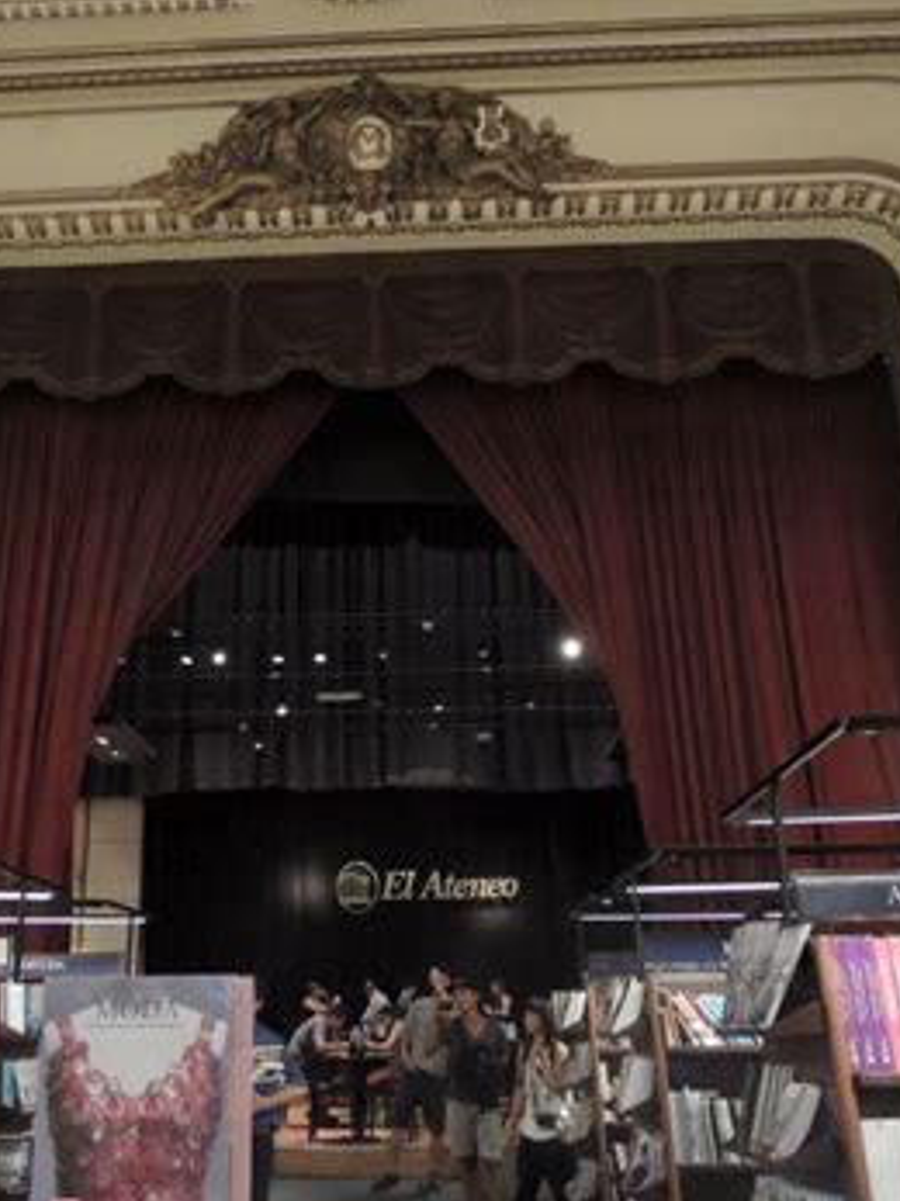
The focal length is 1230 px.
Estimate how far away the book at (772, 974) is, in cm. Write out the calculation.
Endpoints: (778, 916), (734, 1029)
Actual size ≈ 28.1 cm
Apparent size = √((778 − 734)² + (1029 − 916)²) = 121 px
Depth = focal length × actual size ÷ apparent size = 1230 × 28.1 ÷ 121 = 285.6 cm
